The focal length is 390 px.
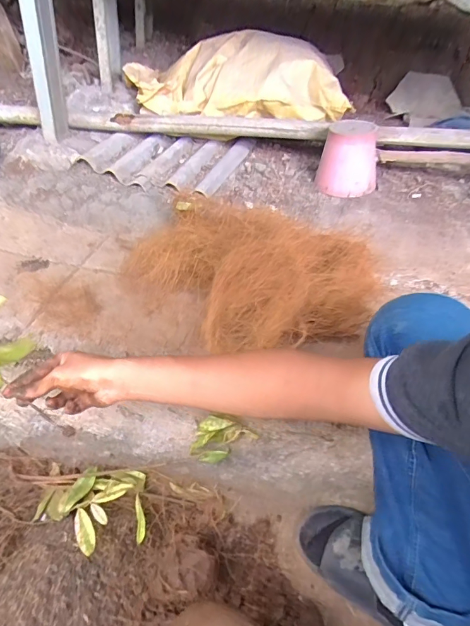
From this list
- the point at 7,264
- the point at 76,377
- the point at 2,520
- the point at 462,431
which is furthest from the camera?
the point at 7,264

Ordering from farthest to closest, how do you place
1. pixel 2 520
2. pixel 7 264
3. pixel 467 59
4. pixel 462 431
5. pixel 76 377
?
pixel 467 59
pixel 7 264
pixel 2 520
pixel 76 377
pixel 462 431

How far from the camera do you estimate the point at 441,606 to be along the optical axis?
42.8 centimetres

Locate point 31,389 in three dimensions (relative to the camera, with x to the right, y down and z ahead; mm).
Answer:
(-231, 86, 437)

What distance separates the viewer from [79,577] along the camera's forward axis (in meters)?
0.488

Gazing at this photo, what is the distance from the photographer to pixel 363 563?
0.504 metres

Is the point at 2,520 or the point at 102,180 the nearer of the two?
the point at 2,520

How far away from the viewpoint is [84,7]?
5.095ft

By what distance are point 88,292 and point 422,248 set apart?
26.33 inches

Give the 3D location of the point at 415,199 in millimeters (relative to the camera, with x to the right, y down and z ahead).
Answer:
(454, -287, 970)

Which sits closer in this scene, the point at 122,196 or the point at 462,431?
the point at 462,431

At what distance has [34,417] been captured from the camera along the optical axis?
0.625 m

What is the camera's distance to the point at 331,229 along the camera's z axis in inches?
32.96

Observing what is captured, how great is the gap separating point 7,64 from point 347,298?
142.5 cm

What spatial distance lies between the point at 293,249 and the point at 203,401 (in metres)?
0.265

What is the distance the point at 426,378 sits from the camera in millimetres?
294

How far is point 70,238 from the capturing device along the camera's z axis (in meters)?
0.754

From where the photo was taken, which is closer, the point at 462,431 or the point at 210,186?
the point at 462,431

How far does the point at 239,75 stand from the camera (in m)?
1.012

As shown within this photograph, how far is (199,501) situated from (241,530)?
7.7 cm

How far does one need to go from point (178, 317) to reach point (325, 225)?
422 millimetres

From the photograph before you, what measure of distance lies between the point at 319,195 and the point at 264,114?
0.851 ft

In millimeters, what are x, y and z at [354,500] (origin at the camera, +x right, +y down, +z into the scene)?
(186, 293, 603)
